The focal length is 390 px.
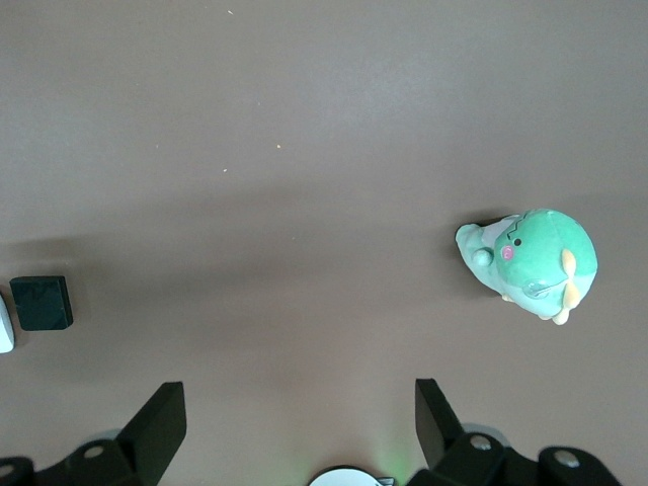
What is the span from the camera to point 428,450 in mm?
130

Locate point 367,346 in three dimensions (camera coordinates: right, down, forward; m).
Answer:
(0.065, 0.165, 0.632)

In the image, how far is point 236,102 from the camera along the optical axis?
0.529m

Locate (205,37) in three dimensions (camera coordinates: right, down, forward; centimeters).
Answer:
(-15.8, -27.0, 50.7)

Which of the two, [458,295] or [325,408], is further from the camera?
[325,408]

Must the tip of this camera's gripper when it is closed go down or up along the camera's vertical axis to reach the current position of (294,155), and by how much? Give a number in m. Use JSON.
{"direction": "up", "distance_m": 0.185}

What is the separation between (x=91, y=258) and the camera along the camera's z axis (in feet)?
1.919

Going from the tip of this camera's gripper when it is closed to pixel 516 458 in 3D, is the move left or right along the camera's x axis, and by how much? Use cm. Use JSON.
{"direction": "right", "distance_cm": 6.2}

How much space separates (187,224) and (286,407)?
34.5 centimetres

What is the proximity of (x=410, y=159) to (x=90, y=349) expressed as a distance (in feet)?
1.908

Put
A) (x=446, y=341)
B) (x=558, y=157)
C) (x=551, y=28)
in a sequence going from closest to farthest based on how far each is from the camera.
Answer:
(x=551, y=28), (x=558, y=157), (x=446, y=341)

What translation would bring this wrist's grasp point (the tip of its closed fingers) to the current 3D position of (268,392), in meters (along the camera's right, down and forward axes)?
(-0.085, 0.187, 0.488)

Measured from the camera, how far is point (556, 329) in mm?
630

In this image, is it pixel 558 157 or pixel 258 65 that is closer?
pixel 258 65

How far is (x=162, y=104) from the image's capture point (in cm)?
52.8

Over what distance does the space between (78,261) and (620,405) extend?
0.921 m

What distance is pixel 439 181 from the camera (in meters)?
0.563

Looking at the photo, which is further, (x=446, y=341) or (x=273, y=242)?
(x=446, y=341)

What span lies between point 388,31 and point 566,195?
13.67 inches

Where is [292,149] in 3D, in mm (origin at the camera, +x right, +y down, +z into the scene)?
(-48, -133, 548)

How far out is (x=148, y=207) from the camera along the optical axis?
1.855 feet

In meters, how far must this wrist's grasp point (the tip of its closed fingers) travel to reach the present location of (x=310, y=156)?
0.428

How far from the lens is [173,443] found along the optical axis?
0.139 metres

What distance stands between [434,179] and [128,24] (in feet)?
1.504

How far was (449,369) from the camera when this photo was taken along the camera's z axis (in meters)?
0.646

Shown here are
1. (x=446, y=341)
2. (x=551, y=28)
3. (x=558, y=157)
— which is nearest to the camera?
(x=551, y=28)

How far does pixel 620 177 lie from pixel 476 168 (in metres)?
0.214
